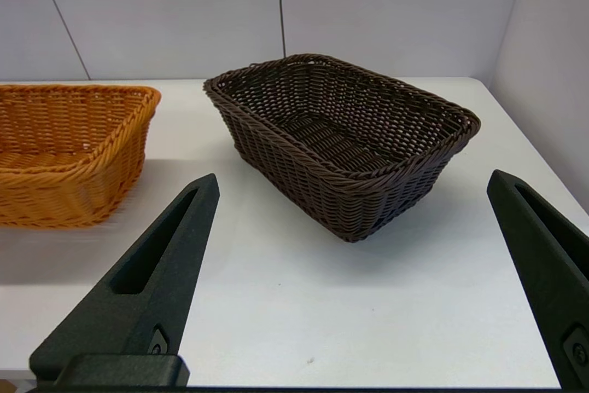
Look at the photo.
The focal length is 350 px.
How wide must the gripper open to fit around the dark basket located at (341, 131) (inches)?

7.5

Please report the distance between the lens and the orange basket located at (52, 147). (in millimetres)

471

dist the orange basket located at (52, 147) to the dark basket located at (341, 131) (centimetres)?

39.3

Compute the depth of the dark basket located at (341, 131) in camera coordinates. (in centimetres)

49.9

